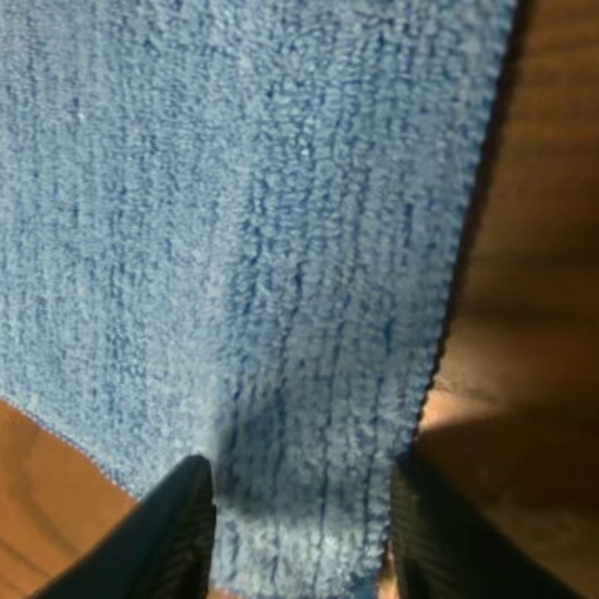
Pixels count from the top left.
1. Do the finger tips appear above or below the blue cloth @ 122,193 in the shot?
below
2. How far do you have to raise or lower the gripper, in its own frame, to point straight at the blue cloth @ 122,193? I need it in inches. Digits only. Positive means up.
1.7
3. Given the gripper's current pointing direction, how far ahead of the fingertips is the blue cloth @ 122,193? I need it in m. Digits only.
0.043
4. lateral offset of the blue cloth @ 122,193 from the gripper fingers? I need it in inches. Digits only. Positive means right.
-1.5
